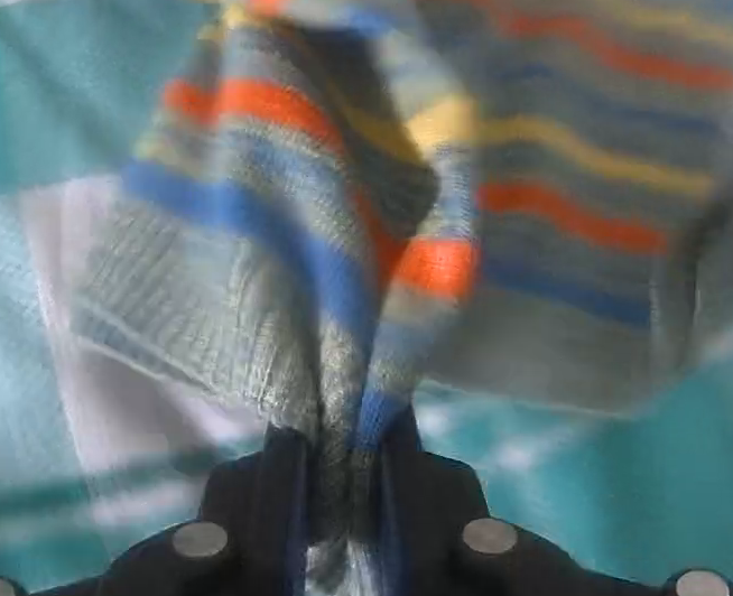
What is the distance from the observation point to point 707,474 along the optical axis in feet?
0.59

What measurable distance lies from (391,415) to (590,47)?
16.8cm

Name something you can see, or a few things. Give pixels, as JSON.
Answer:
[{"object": "striped sweater", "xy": [456, 67]}]

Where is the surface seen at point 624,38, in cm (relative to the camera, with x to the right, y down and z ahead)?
(9.5, -9.2, 22.7)

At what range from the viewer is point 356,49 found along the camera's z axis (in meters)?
0.14

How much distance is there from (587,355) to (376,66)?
0.09 metres

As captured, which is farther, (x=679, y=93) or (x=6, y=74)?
(x=679, y=93)

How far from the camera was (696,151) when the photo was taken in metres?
0.21

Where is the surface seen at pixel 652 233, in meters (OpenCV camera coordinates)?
(0.086, -0.018, 0.194)

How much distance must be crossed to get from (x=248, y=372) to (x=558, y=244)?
102 mm

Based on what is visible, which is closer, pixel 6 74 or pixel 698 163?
pixel 6 74

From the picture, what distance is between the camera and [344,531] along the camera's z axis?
0.340ft

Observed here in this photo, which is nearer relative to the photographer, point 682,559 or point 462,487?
point 462,487

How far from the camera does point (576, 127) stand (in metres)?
0.20

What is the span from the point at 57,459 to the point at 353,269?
0.267ft

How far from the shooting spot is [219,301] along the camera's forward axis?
0.12 m

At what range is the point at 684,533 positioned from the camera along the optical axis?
172 millimetres

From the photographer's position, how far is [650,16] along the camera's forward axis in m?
0.24
